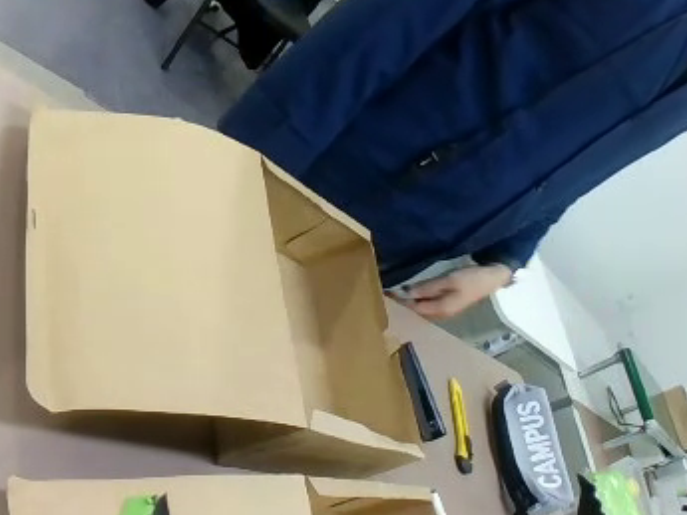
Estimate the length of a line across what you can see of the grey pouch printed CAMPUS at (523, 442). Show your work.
Real size ~ 21.0 cm
Opposite edges: (507, 383), (544, 514)
Size in pixels = sqrt((544 - 507)**2 + (514 - 383)**2) = 136 px
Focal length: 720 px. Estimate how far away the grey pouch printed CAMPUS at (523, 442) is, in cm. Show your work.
Distance = focal length * real size / size in pixels = 720 * 21.0 / 136 = 111.2 cm
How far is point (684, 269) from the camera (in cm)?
352.7
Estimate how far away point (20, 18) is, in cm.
160.3
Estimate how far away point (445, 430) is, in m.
0.863
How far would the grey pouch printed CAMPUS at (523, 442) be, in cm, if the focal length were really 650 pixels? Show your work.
Distance = focal length * real size / size in pixels = 650 * 21.0 / 136 = 100.4 cm
